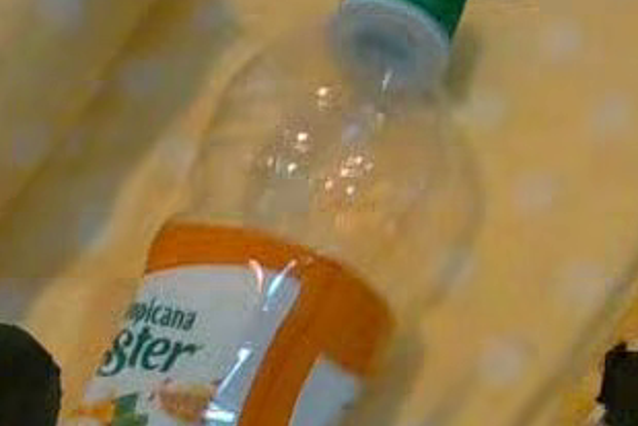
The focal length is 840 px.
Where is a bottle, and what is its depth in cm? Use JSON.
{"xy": [320, 227], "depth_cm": 19.9}
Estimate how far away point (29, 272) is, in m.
0.204
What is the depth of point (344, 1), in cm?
21.4
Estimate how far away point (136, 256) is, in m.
0.205
